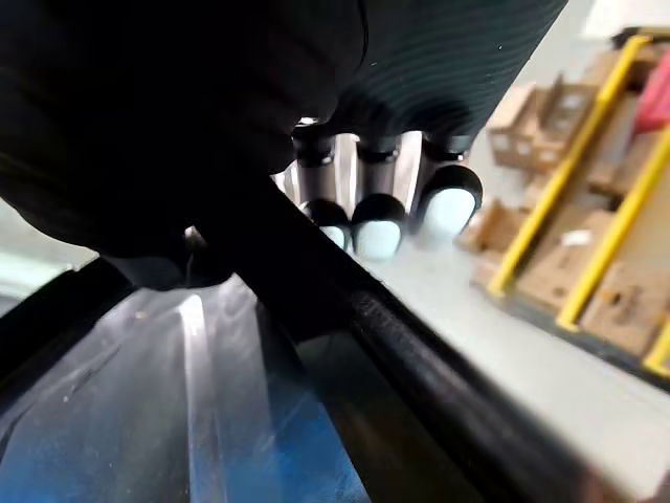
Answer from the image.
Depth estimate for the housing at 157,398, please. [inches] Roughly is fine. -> 4
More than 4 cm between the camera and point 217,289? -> yes
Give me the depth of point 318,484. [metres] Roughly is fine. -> 0.08
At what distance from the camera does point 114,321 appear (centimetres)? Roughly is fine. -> 9
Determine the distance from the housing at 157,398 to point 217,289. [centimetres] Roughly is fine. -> 4
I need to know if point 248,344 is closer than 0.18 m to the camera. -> yes
